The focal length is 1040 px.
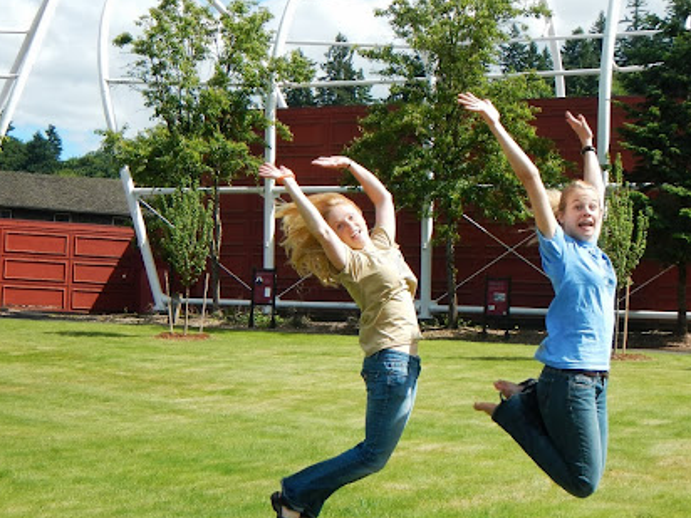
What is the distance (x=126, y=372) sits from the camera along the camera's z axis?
17.1m

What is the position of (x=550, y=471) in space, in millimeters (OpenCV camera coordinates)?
(949, 983, 4706)

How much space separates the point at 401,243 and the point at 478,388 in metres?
16.5

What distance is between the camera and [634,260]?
870 inches

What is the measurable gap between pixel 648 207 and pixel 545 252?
69.1 feet

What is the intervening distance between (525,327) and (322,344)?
9100 millimetres

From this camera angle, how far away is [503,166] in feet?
86.7

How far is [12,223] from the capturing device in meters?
38.9

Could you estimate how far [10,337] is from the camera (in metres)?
22.5

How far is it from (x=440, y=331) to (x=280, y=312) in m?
6.85

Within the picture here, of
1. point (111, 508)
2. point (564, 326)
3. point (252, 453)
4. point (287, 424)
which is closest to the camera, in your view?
point (564, 326)

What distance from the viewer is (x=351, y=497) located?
774 centimetres

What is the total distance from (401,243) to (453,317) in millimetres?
4004

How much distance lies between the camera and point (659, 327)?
28.9 m

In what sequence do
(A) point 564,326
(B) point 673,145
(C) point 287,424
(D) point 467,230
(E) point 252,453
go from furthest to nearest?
(D) point 467,230, (B) point 673,145, (C) point 287,424, (E) point 252,453, (A) point 564,326

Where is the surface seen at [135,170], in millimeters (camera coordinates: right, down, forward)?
(-5652, -2377, 28320)

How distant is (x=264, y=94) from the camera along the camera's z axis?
29.1 meters

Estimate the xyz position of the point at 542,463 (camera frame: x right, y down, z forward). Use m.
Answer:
(0.92, 0.95, 4.74)

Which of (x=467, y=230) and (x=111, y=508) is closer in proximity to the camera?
(x=111, y=508)

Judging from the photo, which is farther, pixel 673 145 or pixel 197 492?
pixel 673 145

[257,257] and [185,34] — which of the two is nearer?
[185,34]

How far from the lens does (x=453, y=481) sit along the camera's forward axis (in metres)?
8.34

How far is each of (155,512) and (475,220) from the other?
945 inches
